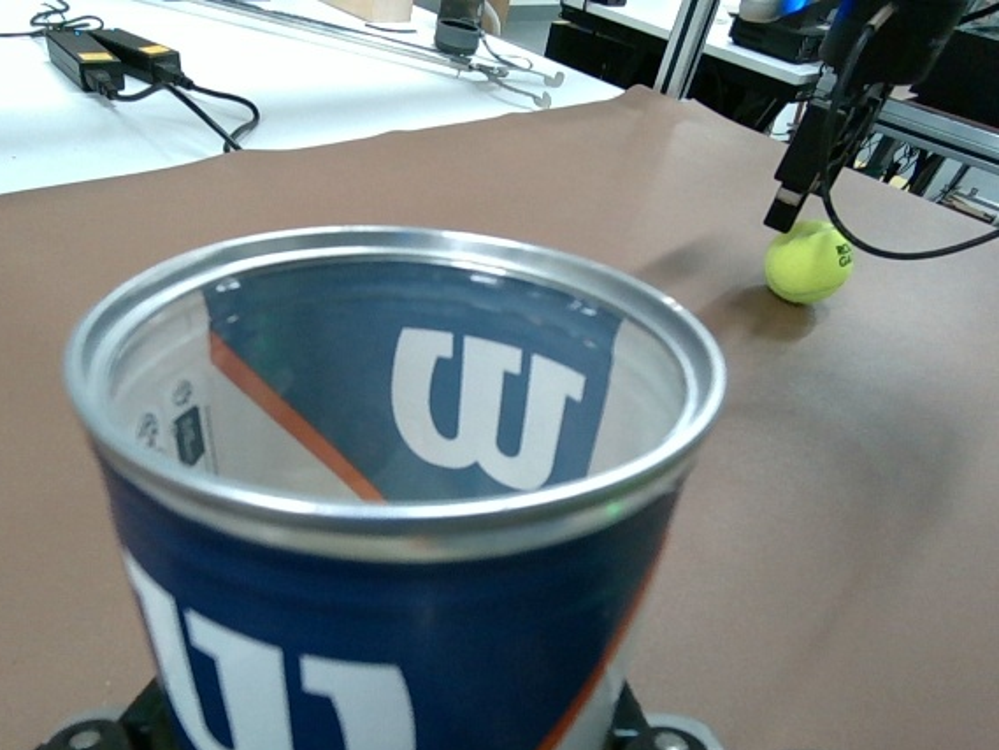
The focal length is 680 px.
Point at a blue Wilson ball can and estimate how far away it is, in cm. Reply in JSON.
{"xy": [395, 452], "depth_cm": 14.4}
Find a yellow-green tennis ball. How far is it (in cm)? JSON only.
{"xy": [810, 259], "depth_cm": 54.6}
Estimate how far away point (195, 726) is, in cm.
9.0
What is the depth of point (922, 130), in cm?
133.7
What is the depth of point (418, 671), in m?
0.076
